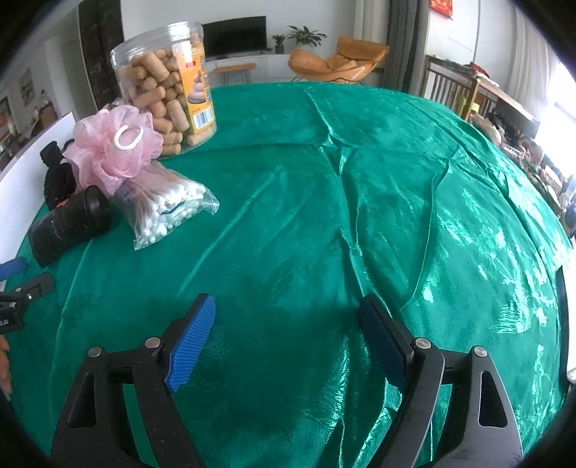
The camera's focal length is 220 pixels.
camera-to-pixel [276, 223] distance	0.15 m
camera-to-pixel [129, 310] distance	0.11 m
camera-to-pixel [402, 112] distance	0.32 m
camera-to-pixel [254, 398] distance	0.08 m
camera-to-pixel [292, 309] distance	0.11 m
camera-to-pixel [222, 118] distance	0.27 m
viewer distance to pixel [413, 153]	0.22 m
